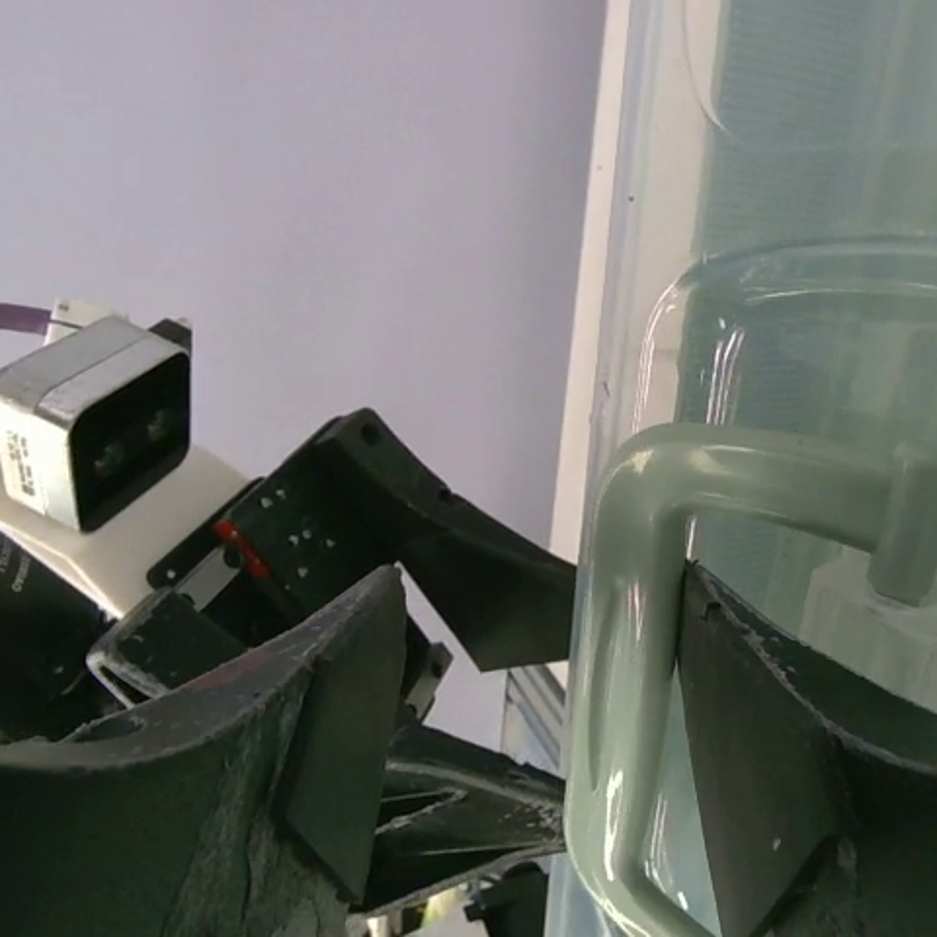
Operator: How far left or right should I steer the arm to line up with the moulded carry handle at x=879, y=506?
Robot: 5.3 cm right
